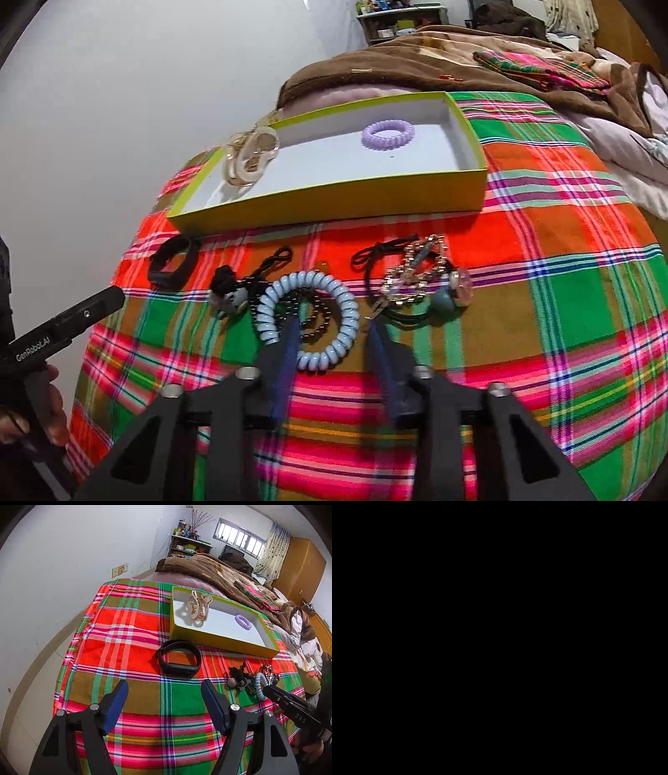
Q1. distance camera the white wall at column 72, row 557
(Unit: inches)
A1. 18.9 inches

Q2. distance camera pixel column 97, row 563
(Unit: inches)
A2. 27.9 inches

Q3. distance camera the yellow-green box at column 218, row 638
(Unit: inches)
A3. 7.7 inches

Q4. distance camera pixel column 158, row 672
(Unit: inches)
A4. 6.6 inches

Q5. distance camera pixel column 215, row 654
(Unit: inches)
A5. 8.3 inches

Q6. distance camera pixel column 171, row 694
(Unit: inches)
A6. 6.0 inches

